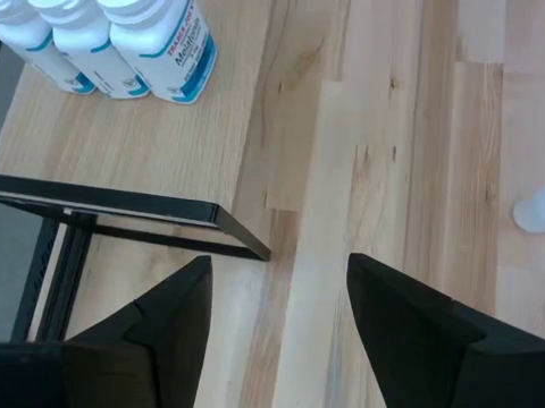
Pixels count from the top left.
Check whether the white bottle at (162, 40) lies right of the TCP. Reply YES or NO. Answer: NO
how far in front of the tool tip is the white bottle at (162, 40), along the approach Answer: The white bottle at (162, 40) is 5 inches ahead.
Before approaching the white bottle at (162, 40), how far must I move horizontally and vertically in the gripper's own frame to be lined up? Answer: Move 2 inches left and 3 inches up.
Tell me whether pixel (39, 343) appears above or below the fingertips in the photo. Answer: Pixel (39, 343) appears below the fingertips in the photo.
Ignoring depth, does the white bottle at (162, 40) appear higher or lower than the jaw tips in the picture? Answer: The white bottle at (162, 40) is higher in the picture.
